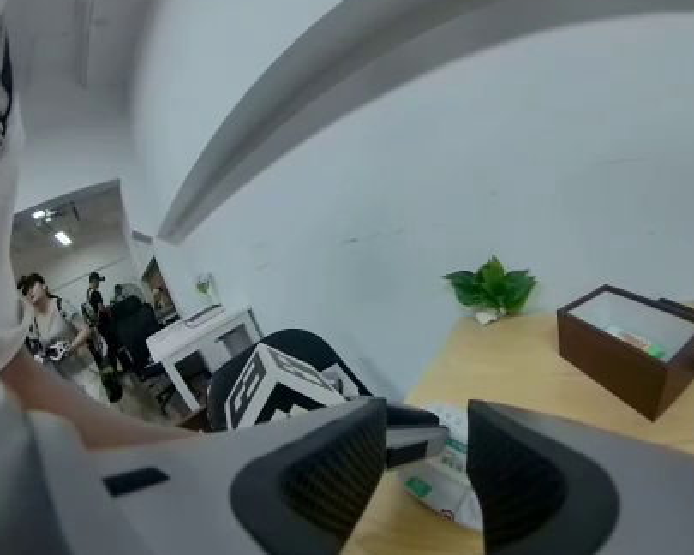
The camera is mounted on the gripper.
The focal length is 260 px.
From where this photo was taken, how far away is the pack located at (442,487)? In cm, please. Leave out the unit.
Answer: 23.1
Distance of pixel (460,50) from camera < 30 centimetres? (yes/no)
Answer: no
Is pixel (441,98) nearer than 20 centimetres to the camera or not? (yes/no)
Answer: no
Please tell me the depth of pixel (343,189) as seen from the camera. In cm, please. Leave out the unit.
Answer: 76.0
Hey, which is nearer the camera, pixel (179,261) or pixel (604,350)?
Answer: pixel (604,350)
